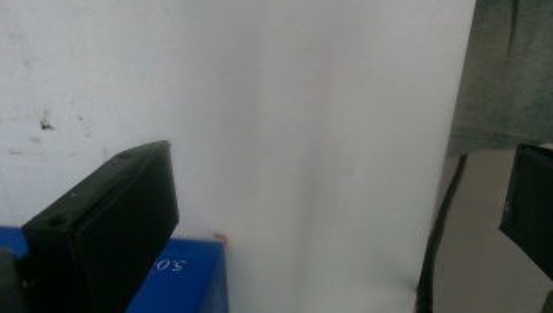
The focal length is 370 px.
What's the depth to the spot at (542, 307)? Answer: Seen from the camera, the spot at (542, 307) lies at a depth of 42.3 in.
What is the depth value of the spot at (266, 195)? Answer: The estimated depth of the spot at (266, 195) from the camera is 9.8 in.
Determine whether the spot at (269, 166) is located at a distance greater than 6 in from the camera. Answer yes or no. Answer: Yes.
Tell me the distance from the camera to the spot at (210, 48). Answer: The spot at (210, 48) has a depth from the camera of 8.5 in.
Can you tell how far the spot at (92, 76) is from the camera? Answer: In this image, the depth of the spot at (92, 76) is roughly 9.1 in.
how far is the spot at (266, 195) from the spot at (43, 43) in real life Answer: The 3D distance between the spot at (43, 43) and the spot at (266, 195) comes to 6.4 in.
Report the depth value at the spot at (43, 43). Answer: The spot at (43, 43) lies at roughly 8.9 in from the camera.
